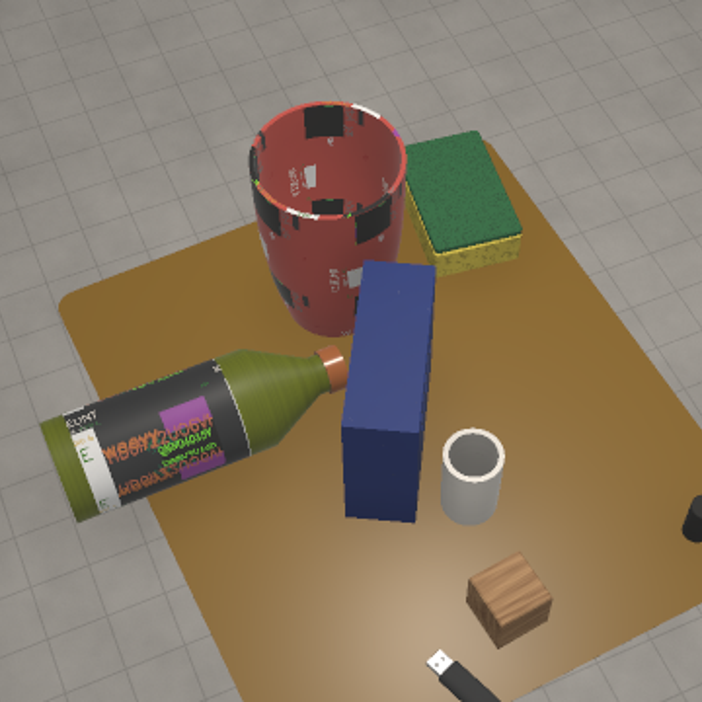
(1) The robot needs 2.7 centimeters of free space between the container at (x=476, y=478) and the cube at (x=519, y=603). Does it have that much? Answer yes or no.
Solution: Yes
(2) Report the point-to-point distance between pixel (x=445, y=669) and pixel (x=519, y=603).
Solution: 6.0 centimeters
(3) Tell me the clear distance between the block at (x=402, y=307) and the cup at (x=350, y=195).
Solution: 0.9 centimeters
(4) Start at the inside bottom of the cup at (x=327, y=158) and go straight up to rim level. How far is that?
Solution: 14.0 centimeters
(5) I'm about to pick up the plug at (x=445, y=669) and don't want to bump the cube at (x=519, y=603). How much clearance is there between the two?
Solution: 2.4 centimeters
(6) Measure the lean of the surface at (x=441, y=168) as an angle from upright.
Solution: 90 deg
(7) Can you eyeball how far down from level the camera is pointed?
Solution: 56 deg
